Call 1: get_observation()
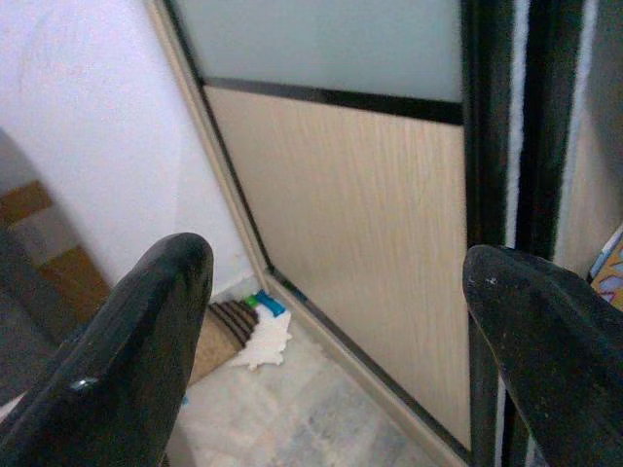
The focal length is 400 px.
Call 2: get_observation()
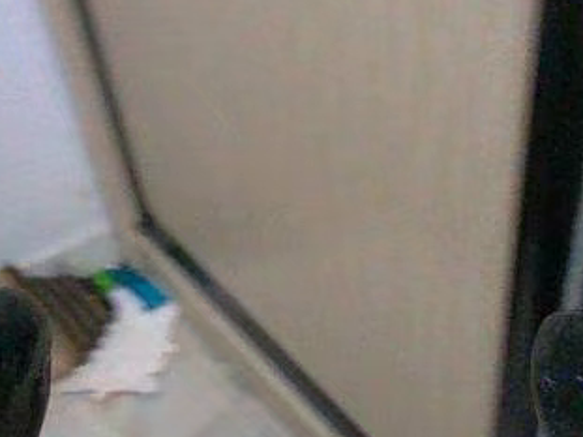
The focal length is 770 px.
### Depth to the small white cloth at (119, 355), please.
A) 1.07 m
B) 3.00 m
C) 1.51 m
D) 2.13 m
A

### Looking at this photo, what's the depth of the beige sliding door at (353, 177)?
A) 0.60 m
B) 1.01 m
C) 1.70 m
A

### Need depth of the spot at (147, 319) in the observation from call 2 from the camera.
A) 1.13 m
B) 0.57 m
A

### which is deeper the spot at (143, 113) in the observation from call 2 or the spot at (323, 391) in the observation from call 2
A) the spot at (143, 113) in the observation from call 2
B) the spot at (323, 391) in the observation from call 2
A

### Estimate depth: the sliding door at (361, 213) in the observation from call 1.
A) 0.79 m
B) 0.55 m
B

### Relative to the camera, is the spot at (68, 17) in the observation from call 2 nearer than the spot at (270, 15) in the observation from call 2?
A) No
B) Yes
A

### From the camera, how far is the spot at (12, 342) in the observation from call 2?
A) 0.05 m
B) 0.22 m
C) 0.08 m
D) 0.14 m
C

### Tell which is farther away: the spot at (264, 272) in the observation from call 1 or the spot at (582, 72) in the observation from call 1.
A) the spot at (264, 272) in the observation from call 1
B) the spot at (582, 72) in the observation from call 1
A

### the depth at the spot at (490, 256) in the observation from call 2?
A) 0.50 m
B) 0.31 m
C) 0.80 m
A

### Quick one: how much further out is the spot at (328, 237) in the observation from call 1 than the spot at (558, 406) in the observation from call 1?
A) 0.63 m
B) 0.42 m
A

